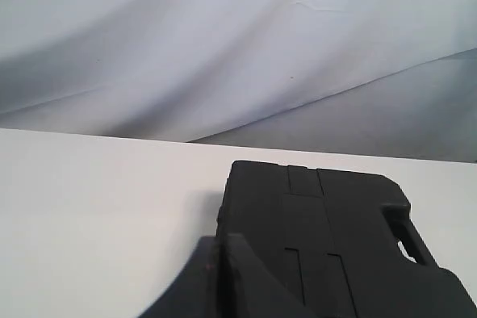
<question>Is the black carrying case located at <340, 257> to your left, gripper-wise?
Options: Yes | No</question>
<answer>No</answer>
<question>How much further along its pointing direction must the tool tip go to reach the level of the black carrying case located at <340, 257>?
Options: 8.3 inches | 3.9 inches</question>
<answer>8.3 inches</answer>
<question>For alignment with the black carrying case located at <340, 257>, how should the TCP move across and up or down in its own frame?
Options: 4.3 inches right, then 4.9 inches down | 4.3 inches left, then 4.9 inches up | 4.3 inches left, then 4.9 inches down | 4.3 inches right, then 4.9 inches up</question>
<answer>4.3 inches right, then 4.9 inches down</answer>
